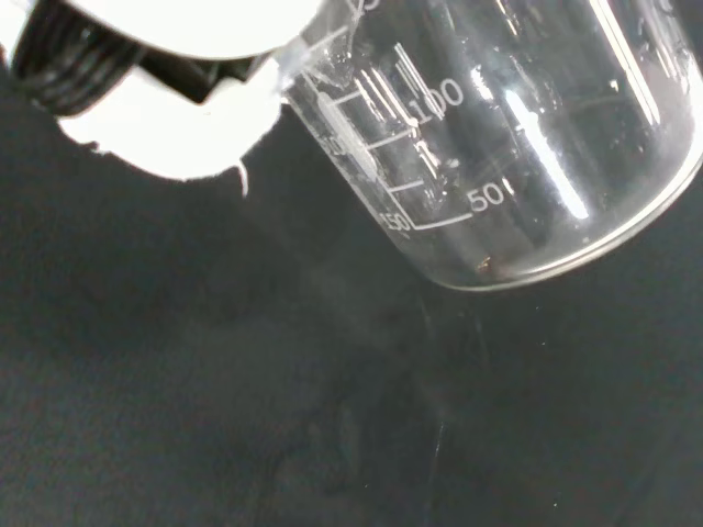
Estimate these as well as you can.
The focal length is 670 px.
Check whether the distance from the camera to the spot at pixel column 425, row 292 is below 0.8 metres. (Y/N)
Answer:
Y
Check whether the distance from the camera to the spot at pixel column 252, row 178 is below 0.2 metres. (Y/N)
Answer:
N
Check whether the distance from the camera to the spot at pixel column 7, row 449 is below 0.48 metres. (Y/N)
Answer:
Y
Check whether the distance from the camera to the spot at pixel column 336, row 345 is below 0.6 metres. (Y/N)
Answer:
Y
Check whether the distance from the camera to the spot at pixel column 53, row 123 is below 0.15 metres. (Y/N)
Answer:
N
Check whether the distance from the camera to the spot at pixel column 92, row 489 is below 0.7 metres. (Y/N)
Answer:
Y
